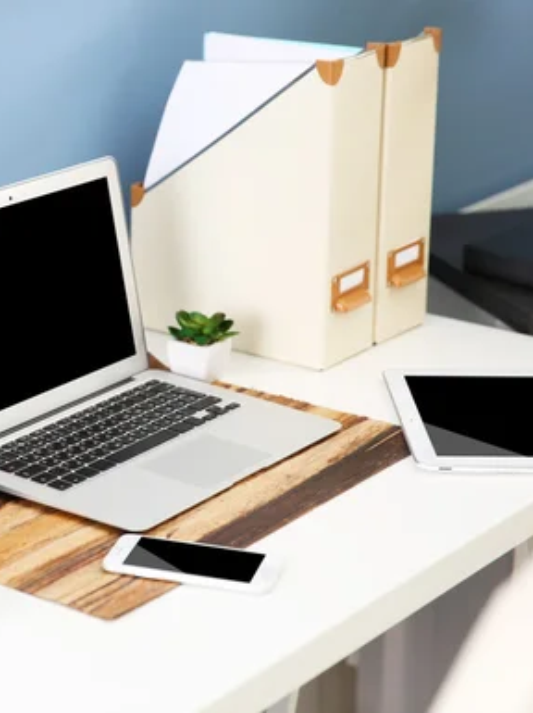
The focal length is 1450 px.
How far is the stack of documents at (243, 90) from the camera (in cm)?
161.9
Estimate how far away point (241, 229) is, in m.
1.578
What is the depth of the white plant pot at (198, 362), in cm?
155.8
